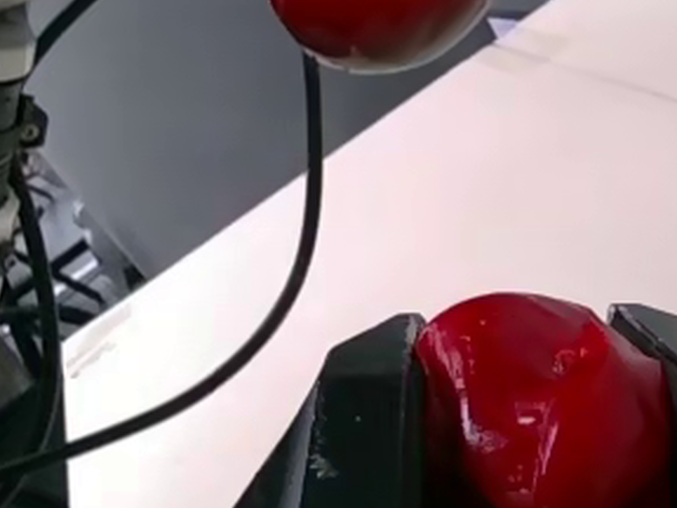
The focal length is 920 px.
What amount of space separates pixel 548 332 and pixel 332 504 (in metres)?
0.025

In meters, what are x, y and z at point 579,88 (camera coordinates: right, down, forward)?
(0.151, -0.105, 0.573)

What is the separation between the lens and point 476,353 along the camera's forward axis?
0.253 ft

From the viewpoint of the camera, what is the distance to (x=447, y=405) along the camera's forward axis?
7.6cm

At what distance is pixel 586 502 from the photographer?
6.8 centimetres

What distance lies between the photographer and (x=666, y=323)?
0.084 m

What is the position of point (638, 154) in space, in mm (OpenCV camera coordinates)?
(156, -53, 471)

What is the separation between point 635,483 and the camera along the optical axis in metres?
0.069

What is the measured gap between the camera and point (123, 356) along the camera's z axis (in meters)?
0.631

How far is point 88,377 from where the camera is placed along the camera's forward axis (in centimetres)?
63.9

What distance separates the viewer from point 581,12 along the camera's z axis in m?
0.676

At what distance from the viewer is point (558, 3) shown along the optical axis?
71.5 cm

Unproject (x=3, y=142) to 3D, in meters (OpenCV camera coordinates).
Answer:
(-0.090, -0.030, 0.259)
